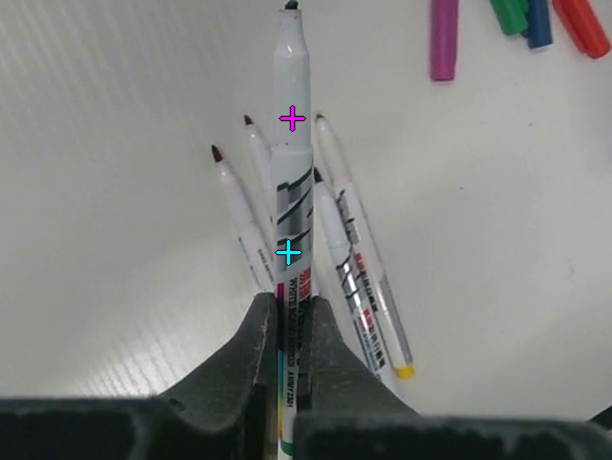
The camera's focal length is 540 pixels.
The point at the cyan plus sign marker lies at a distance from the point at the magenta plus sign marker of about 0.03m.
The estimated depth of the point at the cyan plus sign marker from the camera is 0.13m.
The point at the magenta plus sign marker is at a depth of 0.12m.
